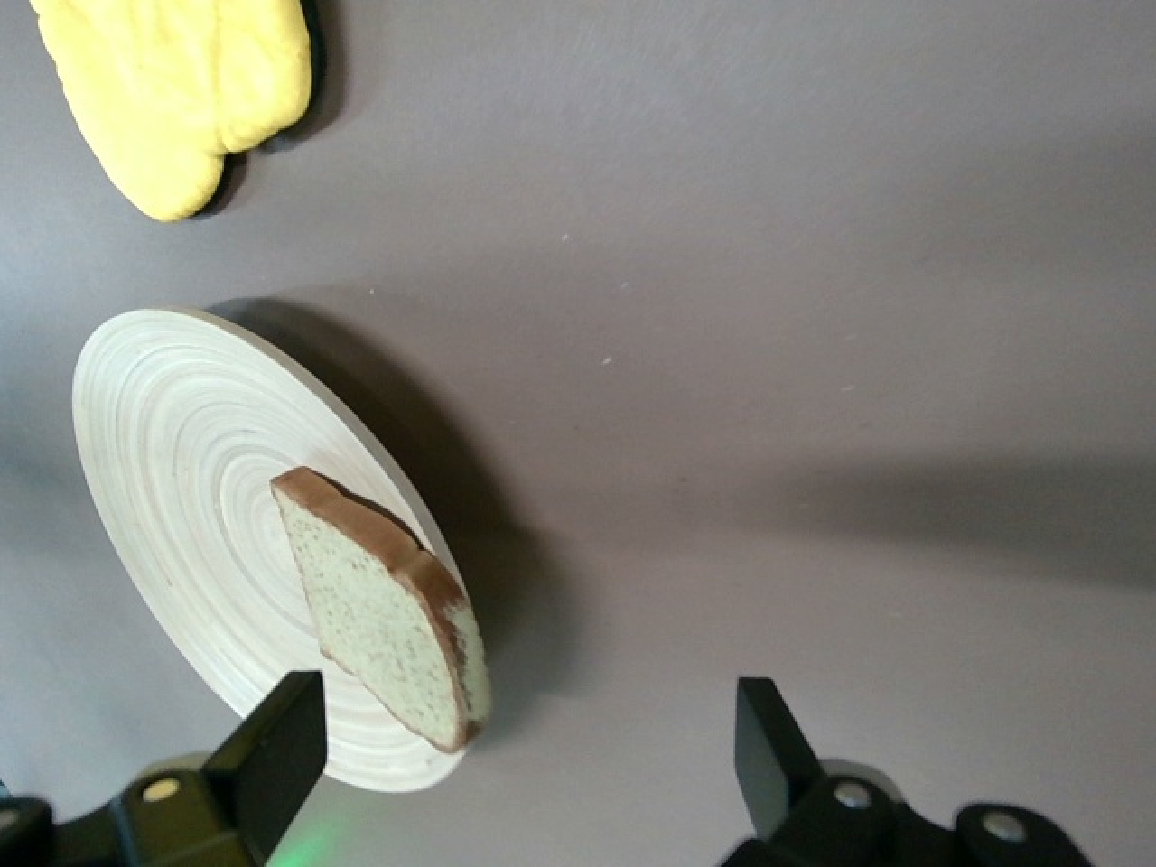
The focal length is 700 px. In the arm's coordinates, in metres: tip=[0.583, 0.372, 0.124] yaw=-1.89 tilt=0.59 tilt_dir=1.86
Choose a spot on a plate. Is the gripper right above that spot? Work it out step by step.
Plate: pixel (163, 470)
Where the gripper would land: (710, 470)
Error right in the image ≈ -0.321 m
Error up in the image ≈ -0.065 m
Image right, in the arm's axes = (cos(yaw), sin(yaw)) = (cos(-1.89), sin(-1.89)) = (-0.314, -0.949)
Image up, in the arm's axes = (-sin(yaw), cos(yaw)) = (0.949, -0.314)
Move = error right × image right + error up × image up = -0.321 × (-0.314, -0.949) + (-0.065) × (0.949, -0.314) = (0.039, 0.325) m
Goal = tip + move = (0.583, 0.372) + (0.039, 0.325) = (0.622, 0.697) m
Length of the move = √(0.039² + 0.325²) = 0.327 m
Lined up (within 0.02 m)? 0.327 ≥ 0.02, so no
